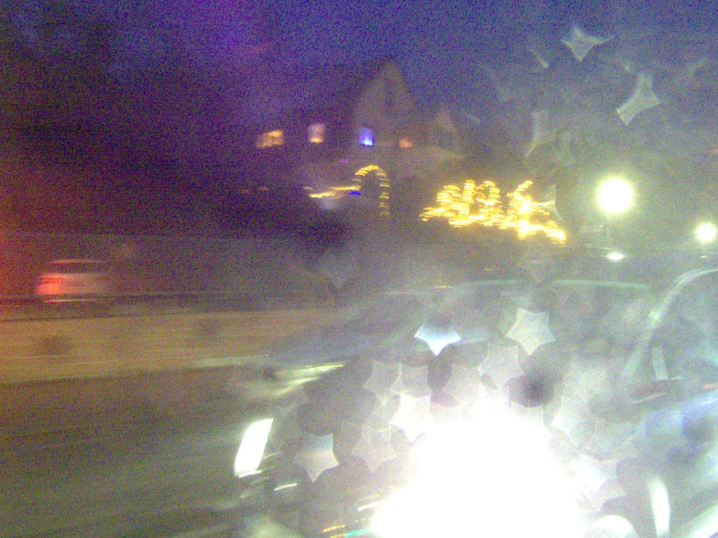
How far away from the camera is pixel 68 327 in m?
8.85

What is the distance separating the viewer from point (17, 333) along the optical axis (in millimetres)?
8466

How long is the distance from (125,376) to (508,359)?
661 centimetres

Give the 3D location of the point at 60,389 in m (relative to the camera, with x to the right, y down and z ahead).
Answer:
(-4.05, 1.57, 8.23)

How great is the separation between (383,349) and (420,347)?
31 centimetres

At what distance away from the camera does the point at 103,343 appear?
9120mm

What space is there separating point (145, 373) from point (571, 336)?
6986mm

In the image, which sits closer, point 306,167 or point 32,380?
point 32,380

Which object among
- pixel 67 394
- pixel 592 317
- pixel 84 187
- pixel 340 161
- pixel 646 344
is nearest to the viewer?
pixel 646 344

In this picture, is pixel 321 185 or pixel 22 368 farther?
pixel 321 185

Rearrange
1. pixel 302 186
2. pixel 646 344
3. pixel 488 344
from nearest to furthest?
pixel 646 344, pixel 488 344, pixel 302 186

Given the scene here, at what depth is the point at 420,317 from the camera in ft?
12.9

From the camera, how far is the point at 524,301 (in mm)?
4297

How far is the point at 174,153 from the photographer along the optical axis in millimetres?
23986

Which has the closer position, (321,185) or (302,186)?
(302,186)

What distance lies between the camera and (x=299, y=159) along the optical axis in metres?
25.7

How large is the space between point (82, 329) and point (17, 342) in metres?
0.84

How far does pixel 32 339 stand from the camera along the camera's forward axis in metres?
8.56

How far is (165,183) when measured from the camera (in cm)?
2742

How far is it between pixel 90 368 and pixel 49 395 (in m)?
1.10

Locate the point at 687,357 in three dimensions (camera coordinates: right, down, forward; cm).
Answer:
(204, 53, 371)

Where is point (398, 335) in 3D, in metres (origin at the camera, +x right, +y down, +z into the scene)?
(0.26, 0.41, 3.82)

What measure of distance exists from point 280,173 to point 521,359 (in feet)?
72.9
